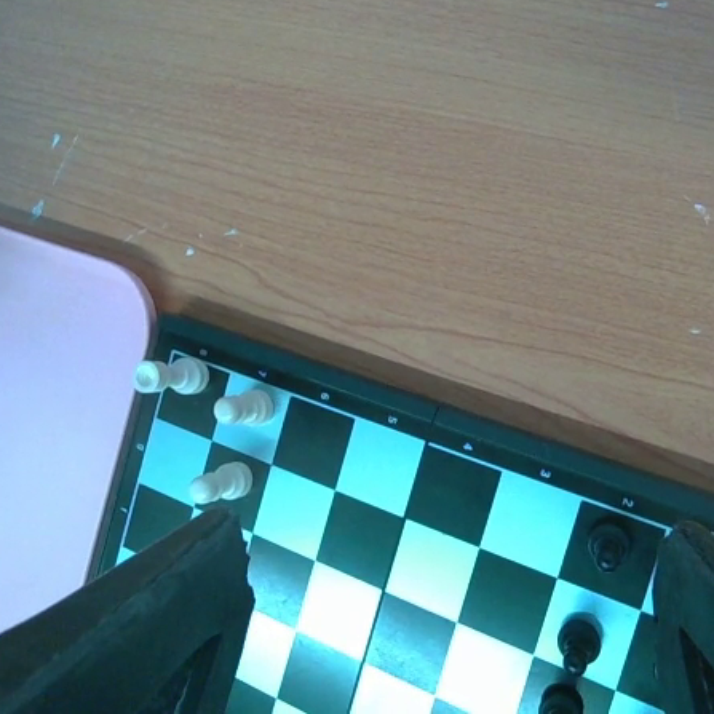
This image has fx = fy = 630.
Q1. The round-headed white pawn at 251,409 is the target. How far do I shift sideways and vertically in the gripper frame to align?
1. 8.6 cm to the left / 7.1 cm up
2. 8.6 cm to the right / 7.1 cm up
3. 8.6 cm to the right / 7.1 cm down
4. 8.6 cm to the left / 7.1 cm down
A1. 4

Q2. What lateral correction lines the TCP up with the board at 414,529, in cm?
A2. 1.7 cm to the left

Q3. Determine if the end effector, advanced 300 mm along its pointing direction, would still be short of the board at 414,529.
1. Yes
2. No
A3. 2

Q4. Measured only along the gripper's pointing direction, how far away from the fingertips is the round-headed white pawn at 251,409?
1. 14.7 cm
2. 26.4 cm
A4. 1

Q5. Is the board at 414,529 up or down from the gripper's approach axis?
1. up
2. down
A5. 2

